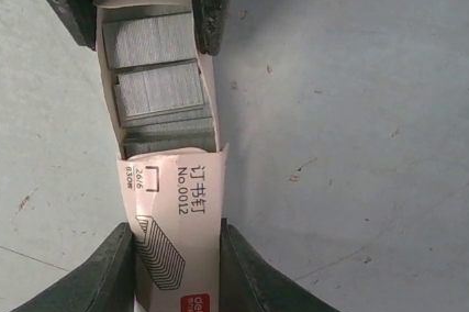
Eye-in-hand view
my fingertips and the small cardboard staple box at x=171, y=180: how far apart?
1.1 inches

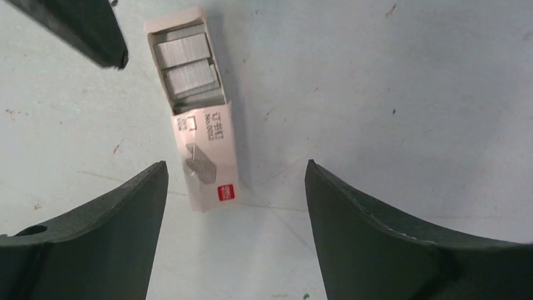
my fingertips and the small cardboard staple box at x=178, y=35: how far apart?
2.9 inches

